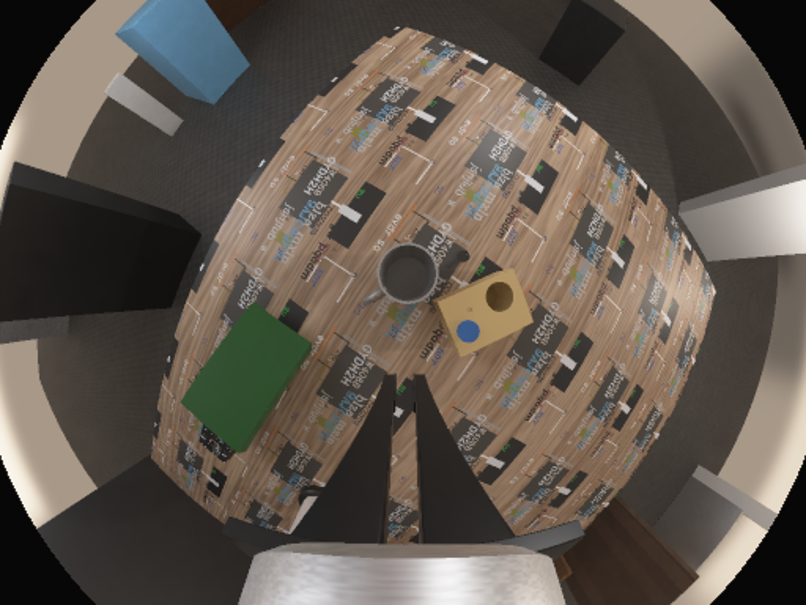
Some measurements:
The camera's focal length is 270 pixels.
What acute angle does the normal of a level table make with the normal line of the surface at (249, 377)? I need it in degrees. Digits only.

33

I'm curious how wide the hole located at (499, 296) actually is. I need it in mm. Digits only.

42

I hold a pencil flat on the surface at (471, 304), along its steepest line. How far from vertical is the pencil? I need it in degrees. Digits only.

89

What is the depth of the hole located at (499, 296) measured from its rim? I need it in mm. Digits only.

73

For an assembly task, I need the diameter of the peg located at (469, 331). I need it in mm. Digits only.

30

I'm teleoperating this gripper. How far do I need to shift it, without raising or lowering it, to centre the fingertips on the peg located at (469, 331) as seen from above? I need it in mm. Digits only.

85

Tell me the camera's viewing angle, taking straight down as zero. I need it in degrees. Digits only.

2

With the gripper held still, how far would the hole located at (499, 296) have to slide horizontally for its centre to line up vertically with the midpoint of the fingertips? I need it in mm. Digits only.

136

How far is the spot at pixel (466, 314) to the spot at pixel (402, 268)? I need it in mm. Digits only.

134

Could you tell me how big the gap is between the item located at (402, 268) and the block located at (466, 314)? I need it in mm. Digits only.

16

